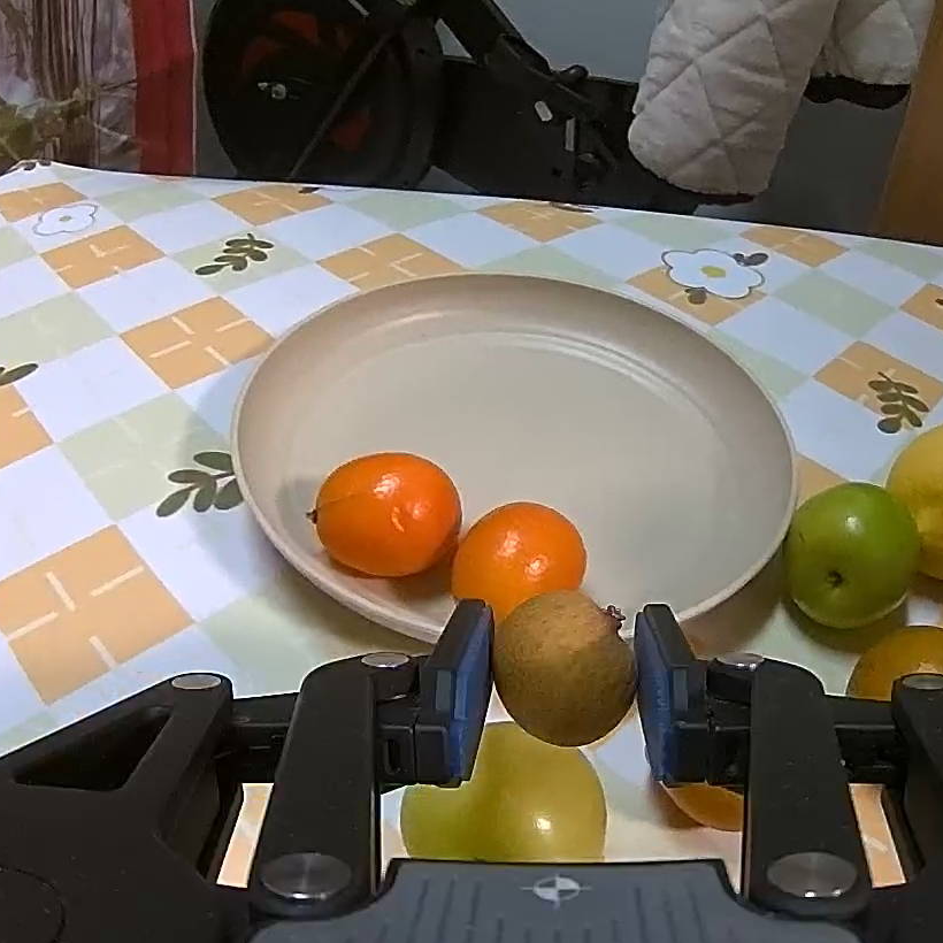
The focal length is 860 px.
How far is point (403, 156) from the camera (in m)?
1.240
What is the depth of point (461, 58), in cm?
115.9
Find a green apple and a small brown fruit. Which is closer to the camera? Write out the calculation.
Green apple: at (850, 546), depth ≈ 25.3 cm
Small brown fruit: at (562, 666), depth ≈ 13.9 cm
Compare the depths: 13.9 < 25.3
Answer: small brown fruit
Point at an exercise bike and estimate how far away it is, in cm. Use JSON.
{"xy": [326, 79], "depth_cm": 119.1}
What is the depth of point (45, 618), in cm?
23.2
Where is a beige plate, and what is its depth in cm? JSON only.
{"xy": [581, 401], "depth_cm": 34.4}
